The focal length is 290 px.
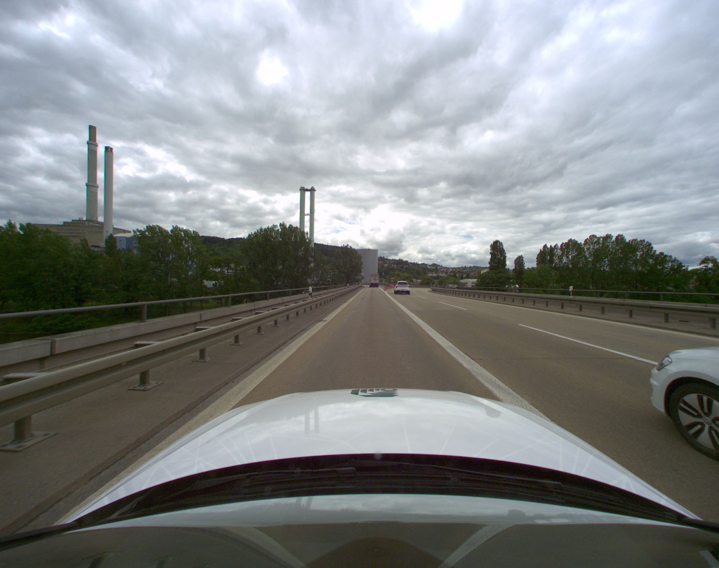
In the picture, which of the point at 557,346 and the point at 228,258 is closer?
the point at 557,346

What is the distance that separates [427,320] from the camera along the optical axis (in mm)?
11034

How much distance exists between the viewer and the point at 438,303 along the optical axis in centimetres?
2051

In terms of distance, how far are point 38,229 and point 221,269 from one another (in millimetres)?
44731

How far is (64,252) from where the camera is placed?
69.5 metres

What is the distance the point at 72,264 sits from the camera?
69.8 meters

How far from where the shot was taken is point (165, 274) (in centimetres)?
7162

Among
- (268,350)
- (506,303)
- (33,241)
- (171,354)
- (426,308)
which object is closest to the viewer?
(171,354)

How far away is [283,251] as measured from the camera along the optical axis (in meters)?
74.3

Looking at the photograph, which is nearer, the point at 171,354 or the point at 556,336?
the point at 171,354

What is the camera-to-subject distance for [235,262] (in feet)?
259

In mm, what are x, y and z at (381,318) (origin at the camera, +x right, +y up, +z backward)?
(954, -1445, -11903)

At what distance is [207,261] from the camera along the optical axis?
77.0 metres

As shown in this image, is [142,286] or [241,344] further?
[142,286]

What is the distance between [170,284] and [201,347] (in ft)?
267

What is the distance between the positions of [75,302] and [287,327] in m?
95.5

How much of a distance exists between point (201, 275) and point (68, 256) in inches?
1161

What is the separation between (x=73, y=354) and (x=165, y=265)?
85.0 metres

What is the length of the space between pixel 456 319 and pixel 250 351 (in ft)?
26.4

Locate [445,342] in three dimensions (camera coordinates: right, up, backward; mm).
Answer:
(2180, -1455, -7085)

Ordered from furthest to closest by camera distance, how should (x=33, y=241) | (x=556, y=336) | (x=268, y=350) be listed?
(x=33, y=241) → (x=556, y=336) → (x=268, y=350)

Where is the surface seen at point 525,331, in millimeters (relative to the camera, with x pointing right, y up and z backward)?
(5059, -1413, -8485)

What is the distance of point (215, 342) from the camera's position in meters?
5.13
